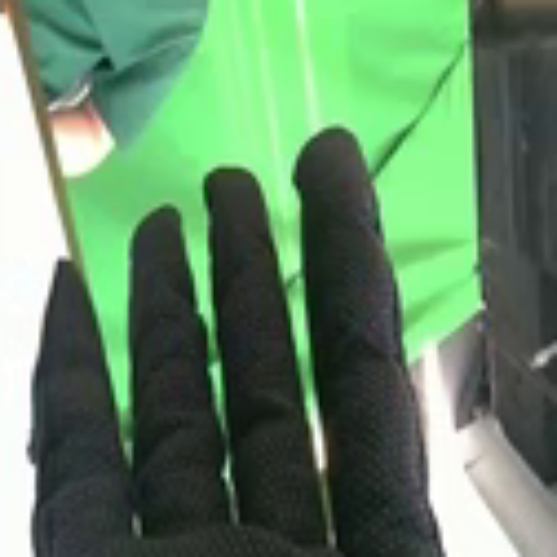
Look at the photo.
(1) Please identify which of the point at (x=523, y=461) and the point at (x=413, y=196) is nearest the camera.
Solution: the point at (x=413, y=196)
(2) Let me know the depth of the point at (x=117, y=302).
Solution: roughly 1.33 m
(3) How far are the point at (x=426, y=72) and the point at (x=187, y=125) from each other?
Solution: roughly 0.61 m
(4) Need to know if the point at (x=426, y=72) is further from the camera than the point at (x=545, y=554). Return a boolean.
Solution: false
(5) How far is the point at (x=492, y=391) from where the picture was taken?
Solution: roughly 2.38 m
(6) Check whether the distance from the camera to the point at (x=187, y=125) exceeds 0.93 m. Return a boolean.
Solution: true
